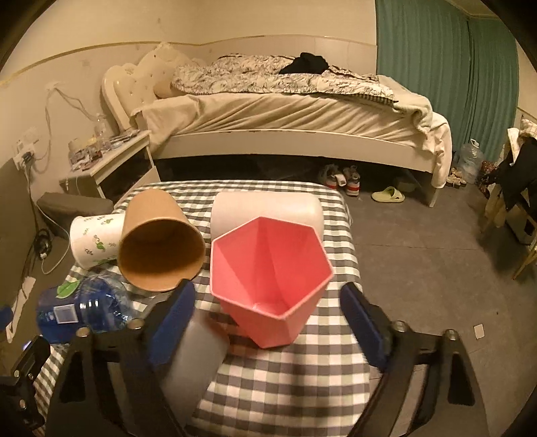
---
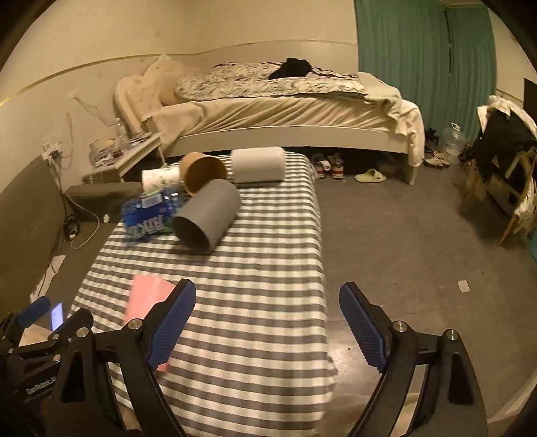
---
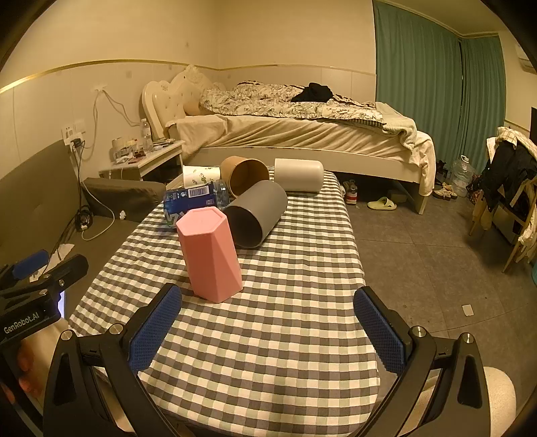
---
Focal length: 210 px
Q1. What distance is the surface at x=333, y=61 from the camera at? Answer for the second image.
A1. ~1.843 meters

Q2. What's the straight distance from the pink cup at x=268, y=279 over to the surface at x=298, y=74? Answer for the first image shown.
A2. ~1.145 meters

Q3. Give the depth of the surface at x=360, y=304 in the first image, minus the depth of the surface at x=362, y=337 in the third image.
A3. -0.093 meters

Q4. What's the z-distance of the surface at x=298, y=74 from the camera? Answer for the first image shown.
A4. ~0.899 meters

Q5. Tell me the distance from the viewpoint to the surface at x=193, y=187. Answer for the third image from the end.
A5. ~0.337 meters

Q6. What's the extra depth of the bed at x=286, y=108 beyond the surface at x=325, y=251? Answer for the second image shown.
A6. ~0.149 meters

